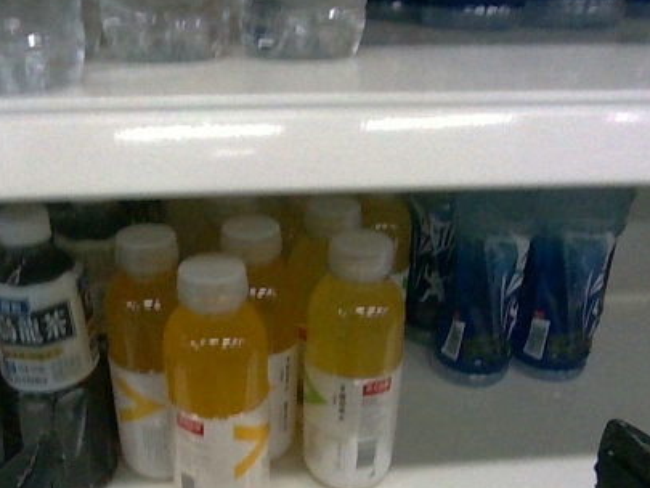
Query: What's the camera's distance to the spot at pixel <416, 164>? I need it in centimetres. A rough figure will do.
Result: ~24 centimetres
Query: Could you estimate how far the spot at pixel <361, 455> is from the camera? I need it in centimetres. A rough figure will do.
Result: ~43 centimetres
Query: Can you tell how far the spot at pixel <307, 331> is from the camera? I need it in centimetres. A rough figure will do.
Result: ~41 centimetres
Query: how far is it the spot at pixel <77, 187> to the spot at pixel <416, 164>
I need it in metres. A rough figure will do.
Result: ~0.12 metres
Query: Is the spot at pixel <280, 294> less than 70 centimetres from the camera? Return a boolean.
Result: true
